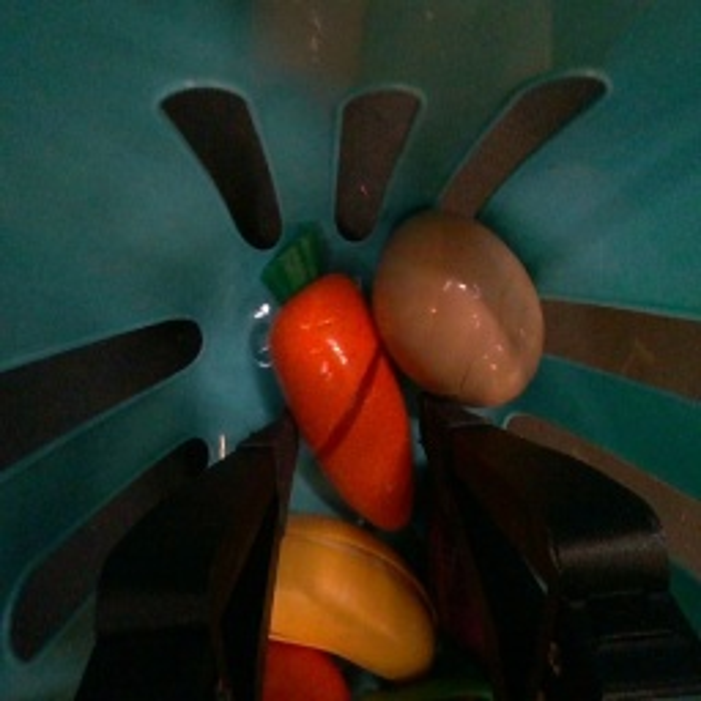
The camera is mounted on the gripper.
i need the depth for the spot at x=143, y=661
In camera coordinates, the spot at x=143, y=661 has a depth of 6.7 centimetres.

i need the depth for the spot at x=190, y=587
In camera coordinates, the spot at x=190, y=587 has a depth of 6.9 centimetres.

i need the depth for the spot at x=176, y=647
In camera coordinates, the spot at x=176, y=647 has a depth of 6.8 centimetres.

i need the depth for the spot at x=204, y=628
In camera coordinates, the spot at x=204, y=628 has a depth of 6.9 centimetres.

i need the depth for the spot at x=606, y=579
In camera coordinates, the spot at x=606, y=579 has a depth of 7.1 centimetres.

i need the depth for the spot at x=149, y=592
In camera coordinates, the spot at x=149, y=592 has a depth of 6.9 centimetres.

